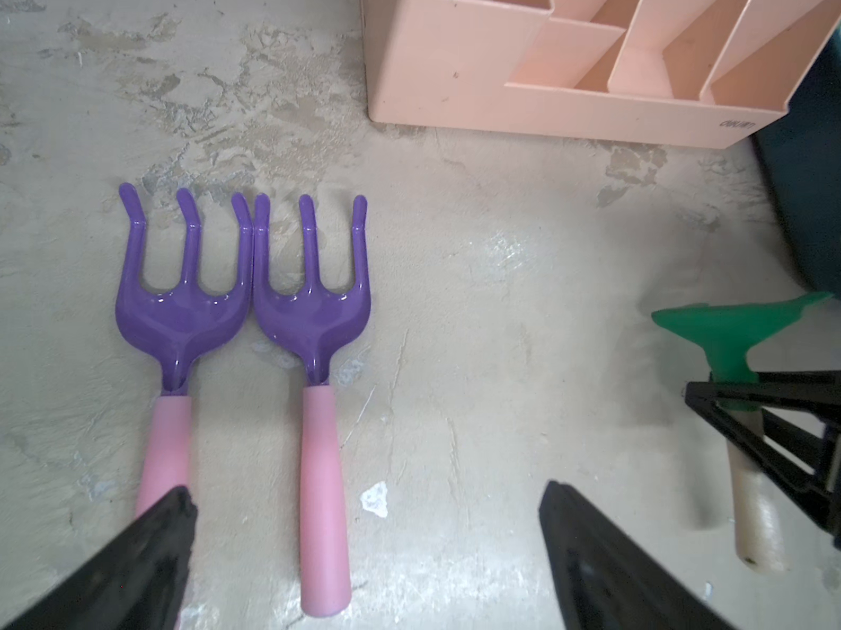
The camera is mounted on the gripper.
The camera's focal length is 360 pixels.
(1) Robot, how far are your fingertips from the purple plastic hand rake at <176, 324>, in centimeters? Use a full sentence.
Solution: The purple plastic hand rake at <176, 324> sits 15.9 cm from the gripper's fingertips.
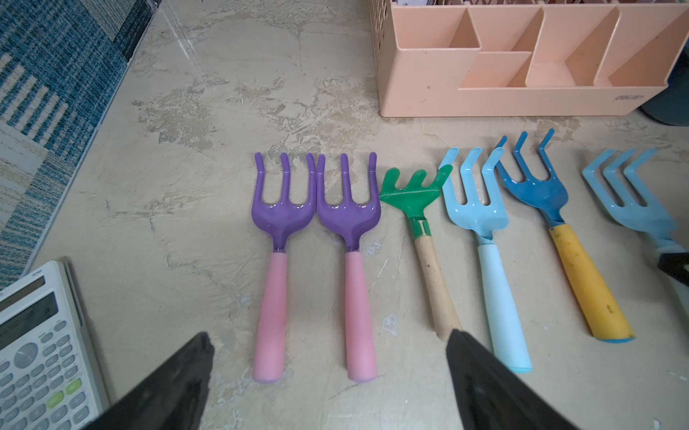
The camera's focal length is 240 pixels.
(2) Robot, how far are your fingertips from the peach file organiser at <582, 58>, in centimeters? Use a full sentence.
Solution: The peach file organiser at <582, 58> sits 42.3 cm from the gripper's fingertips.
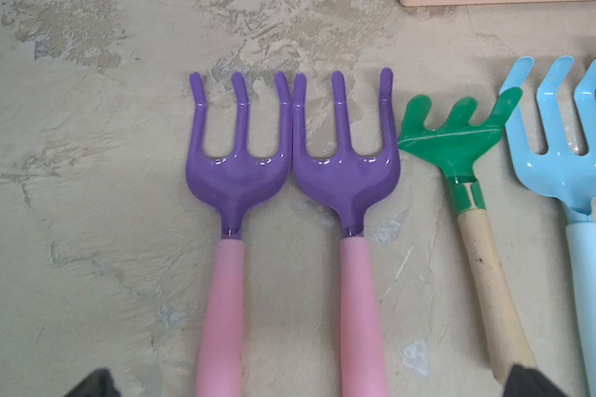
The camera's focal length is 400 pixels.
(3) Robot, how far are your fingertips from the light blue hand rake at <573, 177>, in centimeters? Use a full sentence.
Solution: The light blue hand rake at <573, 177> sits 23.7 cm from the gripper's fingertips.
